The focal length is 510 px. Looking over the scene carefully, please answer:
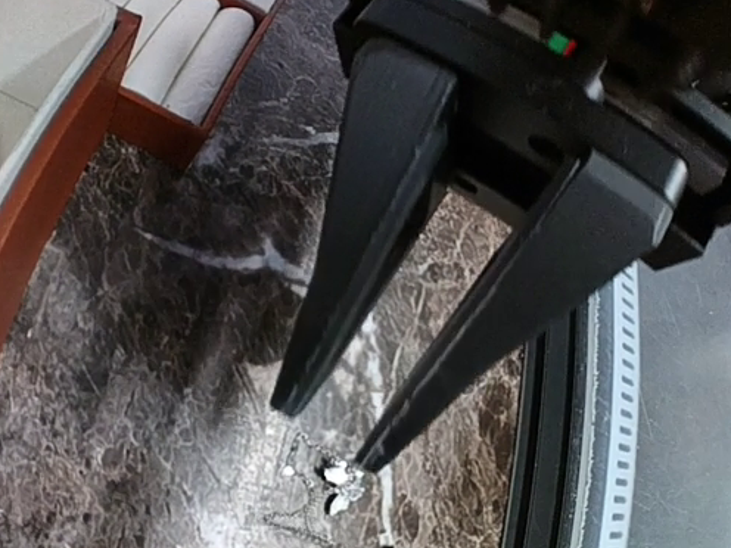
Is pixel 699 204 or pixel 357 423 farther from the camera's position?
pixel 357 423

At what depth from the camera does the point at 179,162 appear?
0.157m

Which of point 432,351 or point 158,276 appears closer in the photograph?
point 432,351

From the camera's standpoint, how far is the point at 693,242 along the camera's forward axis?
3.75 inches

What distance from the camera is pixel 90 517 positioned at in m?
0.117

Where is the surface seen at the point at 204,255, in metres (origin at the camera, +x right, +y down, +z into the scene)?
(-0.052, -0.006, 0.159)

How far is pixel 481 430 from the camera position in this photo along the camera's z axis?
20.8 cm

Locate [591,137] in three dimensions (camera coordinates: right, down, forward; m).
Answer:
(0.040, -0.024, 0.081)

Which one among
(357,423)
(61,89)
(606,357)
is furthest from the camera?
(606,357)

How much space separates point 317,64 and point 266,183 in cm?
6.7

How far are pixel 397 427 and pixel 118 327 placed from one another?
91mm

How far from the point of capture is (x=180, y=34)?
150 mm

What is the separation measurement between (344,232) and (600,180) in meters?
0.047

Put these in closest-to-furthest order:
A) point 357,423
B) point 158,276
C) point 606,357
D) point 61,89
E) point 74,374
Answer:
point 61,89, point 74,374, point 158,276, point 357,423, point 606,357

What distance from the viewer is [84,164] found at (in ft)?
0.436

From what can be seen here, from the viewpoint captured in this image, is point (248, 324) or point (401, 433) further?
point (248, 324)

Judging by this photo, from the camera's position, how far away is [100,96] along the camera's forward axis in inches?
4.09

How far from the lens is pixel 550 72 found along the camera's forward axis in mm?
83

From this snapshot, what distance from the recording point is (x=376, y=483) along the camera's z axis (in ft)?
0.567

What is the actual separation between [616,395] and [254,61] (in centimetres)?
27.1

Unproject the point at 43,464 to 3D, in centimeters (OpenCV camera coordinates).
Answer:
(-9.0, 5.1, 11.3)

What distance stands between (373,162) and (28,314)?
0.107 m
